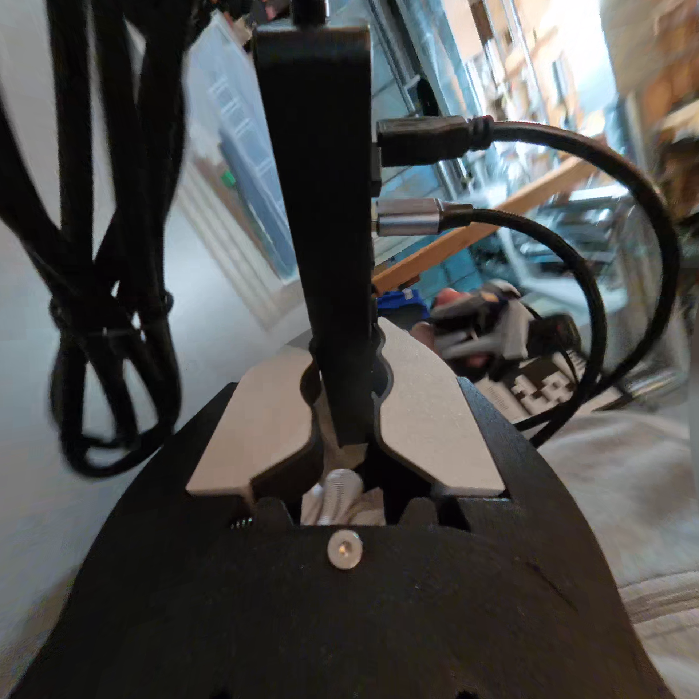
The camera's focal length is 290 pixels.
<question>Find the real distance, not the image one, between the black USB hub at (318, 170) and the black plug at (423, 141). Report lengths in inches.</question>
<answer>1.5 inches</answer>
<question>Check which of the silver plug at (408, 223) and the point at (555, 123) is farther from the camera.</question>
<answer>the point at (555, 123)</answer>
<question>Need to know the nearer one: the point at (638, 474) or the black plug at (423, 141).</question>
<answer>the black plug at (423, 141)</answer>
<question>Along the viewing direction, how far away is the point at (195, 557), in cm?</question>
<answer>4.9 centimeters</answer>
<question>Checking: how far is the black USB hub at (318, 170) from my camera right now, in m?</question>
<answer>0.067 meters</answer>
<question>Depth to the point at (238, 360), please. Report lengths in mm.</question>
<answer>233 millimeters</answer>
